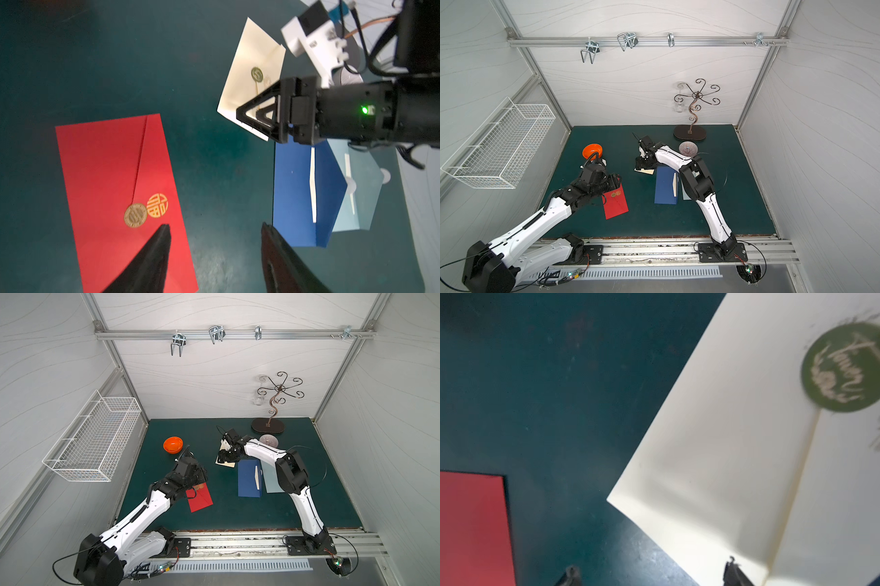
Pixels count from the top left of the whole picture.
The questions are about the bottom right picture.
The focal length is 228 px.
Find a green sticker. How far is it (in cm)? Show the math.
Position in the image: (850, 367)
Edges: (831, 329), (869, 406)
Size in pixels = sqrt((869 - 831)^2 + (406 - 329)^2) = 86 px
True size: about 3.0 cm
Distance = focal length * true size / size in pixels = 228 * 3.0 / 86 = 8.0 cm
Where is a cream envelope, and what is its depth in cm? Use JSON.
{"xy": [757, 463], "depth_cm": 9.9}
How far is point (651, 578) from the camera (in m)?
0.13
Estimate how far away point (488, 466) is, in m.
0.17
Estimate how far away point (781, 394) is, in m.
0.09
